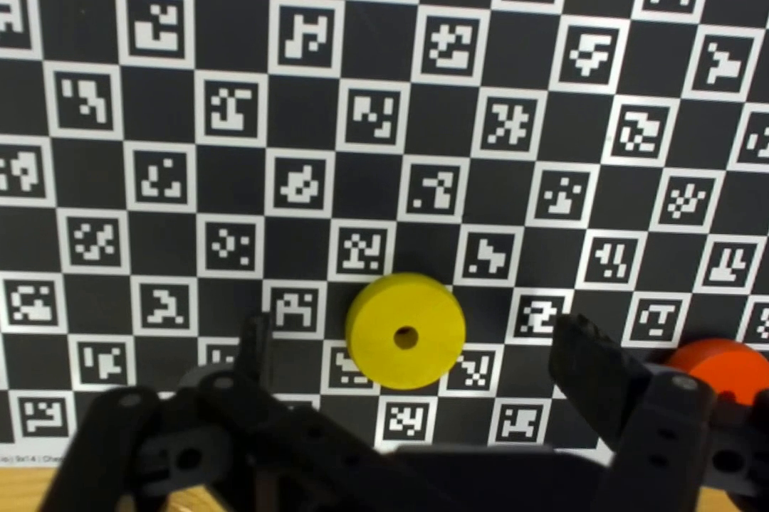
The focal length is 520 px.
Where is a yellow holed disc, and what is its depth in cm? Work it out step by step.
Position in the image: (406, 313)
Edges: (351, 358), (459, 304)
Apparent size = sqrt((459 - 351)^2 + (358 - 304)^2) = 121 px
Actual size ≈ 3.6 cm
Distance from the camera = focal length * actual size / apparent size = 520 * 3.6 / 121 = 15.5 cm
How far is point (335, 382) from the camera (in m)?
0.173
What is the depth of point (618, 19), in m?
0.146
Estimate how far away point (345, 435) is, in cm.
9.1
